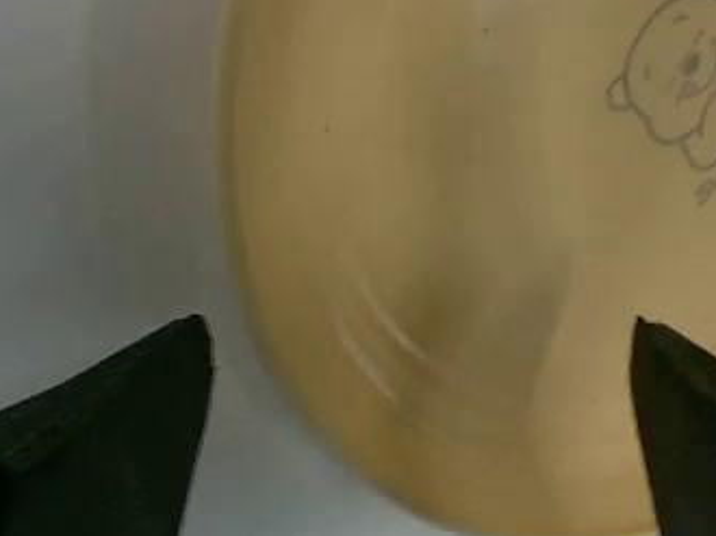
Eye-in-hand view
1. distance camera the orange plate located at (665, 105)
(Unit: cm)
16.4cm
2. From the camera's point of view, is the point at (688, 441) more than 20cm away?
no
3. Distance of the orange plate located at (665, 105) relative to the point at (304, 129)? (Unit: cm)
7.4cm
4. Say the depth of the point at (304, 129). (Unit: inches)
5.6in
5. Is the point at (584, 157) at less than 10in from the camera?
yes
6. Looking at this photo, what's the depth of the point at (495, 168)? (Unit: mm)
159mm
